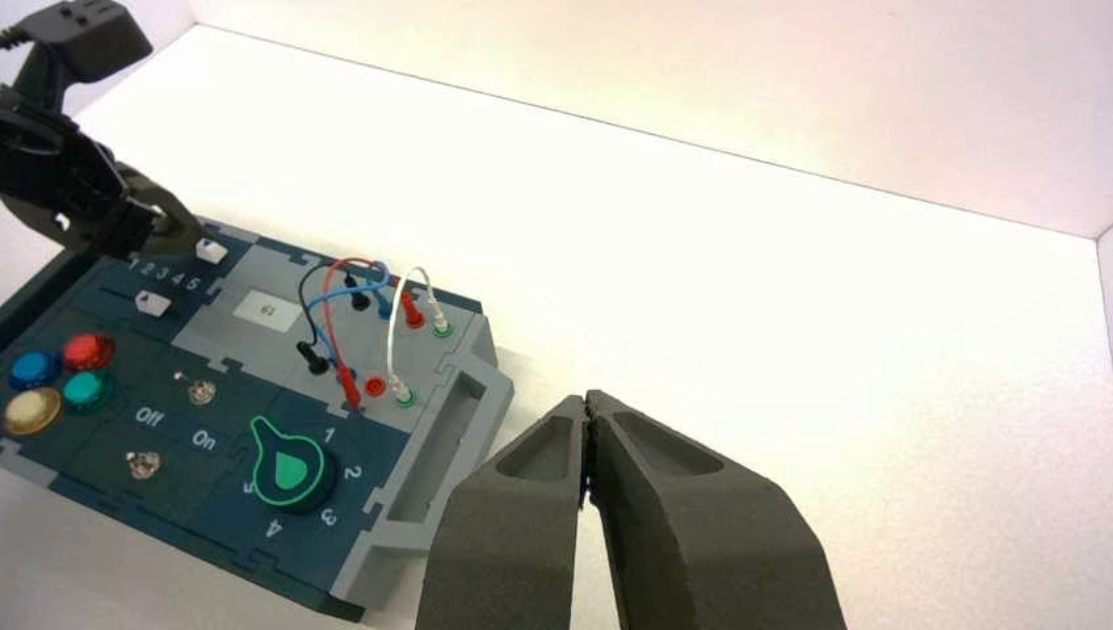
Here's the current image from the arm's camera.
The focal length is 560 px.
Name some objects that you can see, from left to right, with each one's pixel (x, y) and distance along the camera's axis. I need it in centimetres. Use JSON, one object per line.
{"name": "blue push button", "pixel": [38, 368], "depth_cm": 38.8}
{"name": "green push button", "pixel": [84, 391], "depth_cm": 37.4}
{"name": "red push button", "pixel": [91, 351], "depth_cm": 39.1}
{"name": "control panel box", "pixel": [173, 399], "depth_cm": 37.6}
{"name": "green push button", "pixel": [292, 473], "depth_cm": 32.5}

